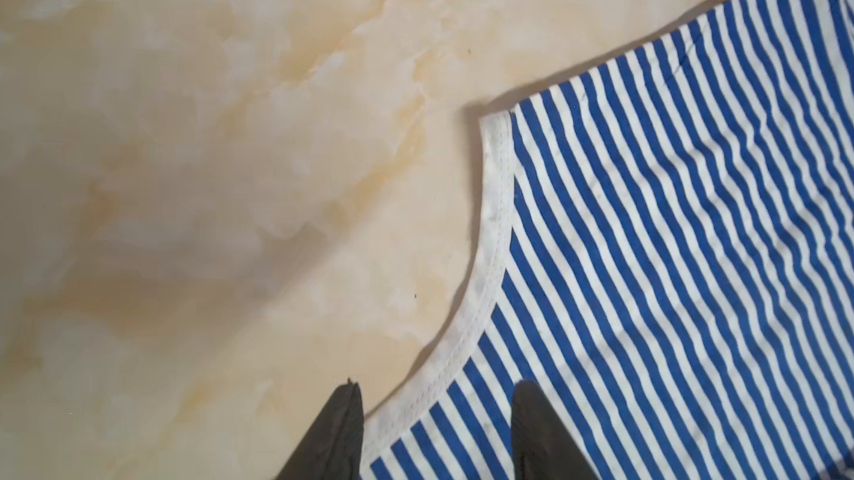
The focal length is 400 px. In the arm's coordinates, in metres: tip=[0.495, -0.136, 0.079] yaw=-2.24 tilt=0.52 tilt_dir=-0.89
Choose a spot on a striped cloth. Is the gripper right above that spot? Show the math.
Striped cloth: pixel (736, 275)
Where the gripper would land: (408, 327)
Gap right in the image ≈ 0.147 m
Gap up in the image ≈ 0.014 m
Image right, in the arm's axes = (cos(yaw), sin(yaw)) = (cos(-2.24), sin(-2.24)) = (-0.620, -0.784)
Image up, in the arm's axes = (-sin(yaw), cos(yaw)) = (0.784, -0.620)
Move = gap right × image right + gap up × image up = 0.147 × (-0.620, -0.784) + 0.014 × (0.784, -0.620) = (-0.080, -0.124) m
Goal = tip + move = (0.495, -0.136) + (-0.080, -0.124) = (0.415, -0.260) m
Distance to move = √((-0.080)² + (-0.124)²) = 0.148 m
Lined up (within 0.02 m)? 0.148 ≥ 0.02, so no
